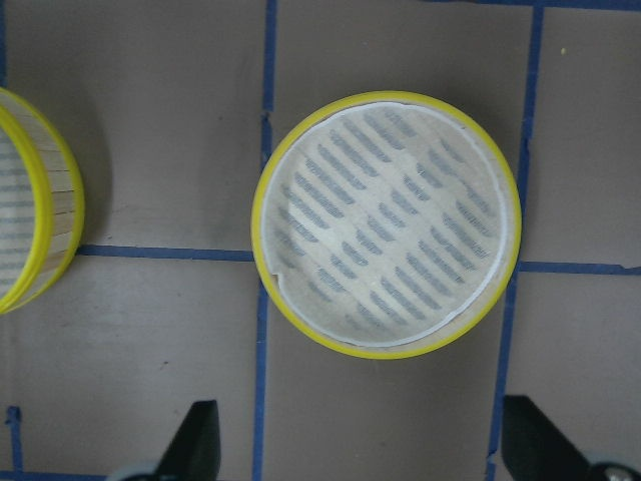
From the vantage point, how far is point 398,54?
415mm

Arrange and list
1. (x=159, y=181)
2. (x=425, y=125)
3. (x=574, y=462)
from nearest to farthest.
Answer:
(x=574, y=462) → (x=425, y=125) → (x=159, y=181)

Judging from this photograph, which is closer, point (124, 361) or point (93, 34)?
point (93, 34)

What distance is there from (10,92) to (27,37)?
52 millimetres

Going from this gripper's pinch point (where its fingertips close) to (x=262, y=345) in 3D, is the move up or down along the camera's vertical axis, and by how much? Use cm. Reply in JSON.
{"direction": "down", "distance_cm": 4.4}

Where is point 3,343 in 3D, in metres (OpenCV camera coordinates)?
(-0.312, 0.100, 0.453)

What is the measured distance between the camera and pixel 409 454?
0.468 meters

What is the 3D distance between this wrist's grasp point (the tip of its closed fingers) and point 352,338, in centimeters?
25.4

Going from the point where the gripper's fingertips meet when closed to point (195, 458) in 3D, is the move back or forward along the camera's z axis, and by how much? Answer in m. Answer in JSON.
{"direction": "back", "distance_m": 0.039}

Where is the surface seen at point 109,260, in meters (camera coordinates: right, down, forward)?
(-0.202, 0.018, 0.441)

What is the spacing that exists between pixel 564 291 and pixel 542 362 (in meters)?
0.073

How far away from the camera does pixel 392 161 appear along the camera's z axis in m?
0.404

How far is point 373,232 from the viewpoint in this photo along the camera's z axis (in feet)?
1.356

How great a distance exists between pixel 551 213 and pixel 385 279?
0.169 meters

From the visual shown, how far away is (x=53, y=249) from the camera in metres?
0.396

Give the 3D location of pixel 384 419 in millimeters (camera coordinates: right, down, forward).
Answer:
(61, 178, 463)

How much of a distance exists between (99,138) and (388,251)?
281 mm

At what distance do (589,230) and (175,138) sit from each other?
39.3cm

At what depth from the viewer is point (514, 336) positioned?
451 mm

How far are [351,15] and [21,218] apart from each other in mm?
341

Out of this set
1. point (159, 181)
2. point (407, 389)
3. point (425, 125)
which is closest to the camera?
point (425, 125)

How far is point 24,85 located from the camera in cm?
41.8

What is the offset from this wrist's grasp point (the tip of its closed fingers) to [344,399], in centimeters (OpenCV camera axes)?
(0.9, 9.9, 30.1)

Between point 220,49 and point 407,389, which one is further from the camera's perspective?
point 407,389

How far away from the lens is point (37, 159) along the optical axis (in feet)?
1.215

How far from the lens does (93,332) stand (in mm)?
451

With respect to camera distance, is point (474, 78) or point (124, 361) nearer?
point (474, 78)
